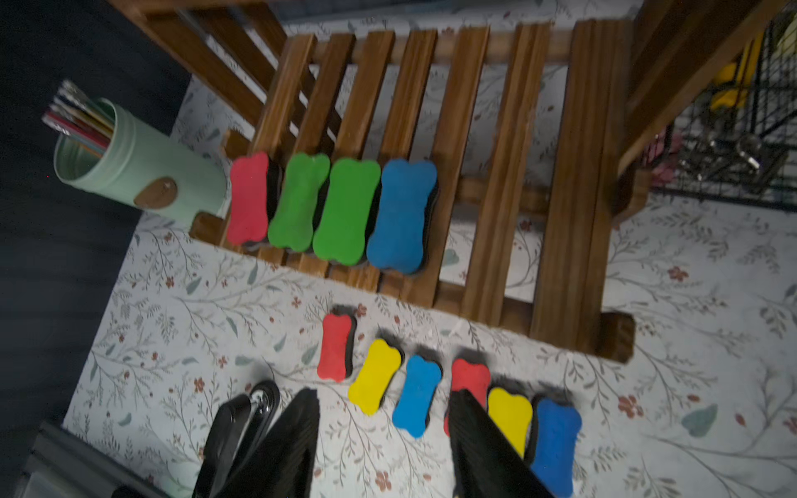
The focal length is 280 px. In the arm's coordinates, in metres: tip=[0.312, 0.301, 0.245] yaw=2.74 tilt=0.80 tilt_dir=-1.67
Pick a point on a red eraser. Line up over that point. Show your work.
Red eraser: at (469, 376)
Spot straight below the gripper: (448, 356)
Error right in the image ≈ 0.022 m
Error up in the image ≈ -0.016 m
Image right, in the arm's axes = (cos(yaw), sin(yaw)) = (cos(2.74), sin(2.74)) = (-0.920, 0.391)
Image up, in the arm's axes = (-sin(yaw), cos(yaw)) = (-0.391, -0.920)
Move = error right · image right + error up · image up = 0.022 · (-0.920, 0.391) + (-0.016) · (-0.391, -0.920) = (-0.014, 0.023) m
New position = tip + move = (0.312, 0.301) + (-0.014, 0.023) = (0.298, 0.324) m
Length of the move = √((-0.014)² + 0.023²) = 0.027 m
Lined up to begin with (within 0.02 m)? 0.027 ≥ 0.02, so no
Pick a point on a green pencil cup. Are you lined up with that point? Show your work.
Green pencil cup: at (147, 172)
Spot straight below the gripper: (448, 356)
Error right in the image ≈ -0.342 m
Error up in the image ≈ 0.196 m
Image right, in the arm's axes = (cos(yaw), sin(yaw)) = (cos(2.74), sin(2.74)) = (-0.920, 0.391)
Image up, in the arm's axes = (-sin(yaw), cos(yaw)) = (-0.391, -0.920)
Move = error right · image right + error up · image up = -0.342 · (-0.920, 0.391) + 0.196 · (-0.391, -0.920) = (0.238, -0.314) m
New position = tip + move = (0.312, 0.301) + (0.238, -0.314) = (0.550, -0.013) m
Length of the move = √(0.238² + (-0.314)²) = 0.394 m
Lined up (within 0.02 m)? 0.394 ≥ 0.02, so no
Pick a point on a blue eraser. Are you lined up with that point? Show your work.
Blue eraser: at (397, 242)
Spot straight below the gripper: (448, 356)
Error right in the image ≈ -0.013 m
Error up in the image ≈ 0.073 m
Image right, in the arm's axes = (cos(yaw), sin(yaw)) = (cos(2.74), sin(2.74)) = (-0.920, 0.391)
Image up, in the arm's axes = (-sin(yaw), cos(yaw)) = (-0.391, -0.920)
Move = error right · image right + error up · image up = -0.013 · (-0.920, 0.391) + 0.073 · (-0.391, -0.920) = (-0.017, -0.072) m
New position = tip + move = (0.312, 0.301) + (-0.017, -0.072) = (0.295, 0.229) m
Length of the move = √((-0.017)² + (-0.072)²) = 0.074 m
Lined up (within 0.02 m)? 0.074 ≥ 0.02, so no
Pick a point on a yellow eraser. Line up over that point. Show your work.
Yellow eraser: at (383, 362)
Spot straight below the gripper: (448, 356)
Error right in the image ≈ -0.069 m
Error up in the image ≈ -0.006 m
Image right, in the arm's axes = (cos(yaw), sin(yaw)) = (cos(2.74), sin(2.74)) = (-0.920, 0.391)
Image up, in the arm's axes = (-sin(yaw), cos(yaw)) = (-0.391, -0.920)
Move = error right · image right + error up · image up = -0.069 · (-0.920, 0.391) + (-0.006) · (-0.391, -0.920) = (0.066, -0.021) m
New position = tip + move = (0.312, 0.301) + (0.066, -0.021) = (0.378, 0.280) m
Length of the move = √(0.066² + (-0.021)²) = 0.069 m
Lined up to begin with (within 0.02 m)? 0.069 ≥ 0.02, so no
